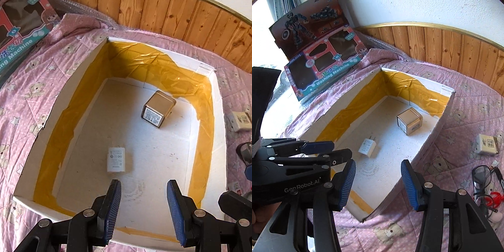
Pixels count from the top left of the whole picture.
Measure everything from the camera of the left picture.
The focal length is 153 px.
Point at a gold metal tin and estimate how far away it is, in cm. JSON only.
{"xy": [158, 109], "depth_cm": 27.4}
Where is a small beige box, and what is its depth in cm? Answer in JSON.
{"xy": [241, 121], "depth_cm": 33.7}
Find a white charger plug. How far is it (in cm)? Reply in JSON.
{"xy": [116, 159], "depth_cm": 24.8}
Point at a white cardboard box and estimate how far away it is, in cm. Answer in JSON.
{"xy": [218, 119], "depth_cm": 20.5}
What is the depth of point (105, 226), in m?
0.069
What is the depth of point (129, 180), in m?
0.258
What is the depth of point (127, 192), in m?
0.249
